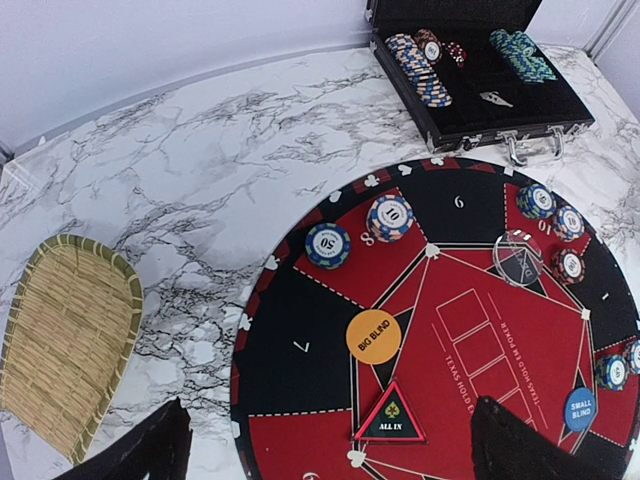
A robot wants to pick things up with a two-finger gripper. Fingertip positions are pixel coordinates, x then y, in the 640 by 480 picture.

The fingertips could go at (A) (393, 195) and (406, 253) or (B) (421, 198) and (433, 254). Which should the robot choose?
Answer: A

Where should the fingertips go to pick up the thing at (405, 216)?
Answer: [[359, 210], [415, 237]]

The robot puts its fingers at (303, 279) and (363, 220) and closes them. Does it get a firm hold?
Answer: No

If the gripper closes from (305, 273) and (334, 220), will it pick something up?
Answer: Yes

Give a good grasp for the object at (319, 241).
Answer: [[294, 245], [361, 253]]

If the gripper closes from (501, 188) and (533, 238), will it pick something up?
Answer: No

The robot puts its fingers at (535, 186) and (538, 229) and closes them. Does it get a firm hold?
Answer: Yes

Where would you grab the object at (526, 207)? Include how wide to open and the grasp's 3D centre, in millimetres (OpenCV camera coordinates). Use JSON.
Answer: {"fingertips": [[514, 182], [549, 227]], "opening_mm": 68, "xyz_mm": [238, -49, 340]}

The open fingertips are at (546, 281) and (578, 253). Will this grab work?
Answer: Yes

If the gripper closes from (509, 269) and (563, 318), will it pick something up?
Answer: No

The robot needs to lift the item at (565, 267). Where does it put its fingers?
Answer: [[553, 244], [575, 293]]

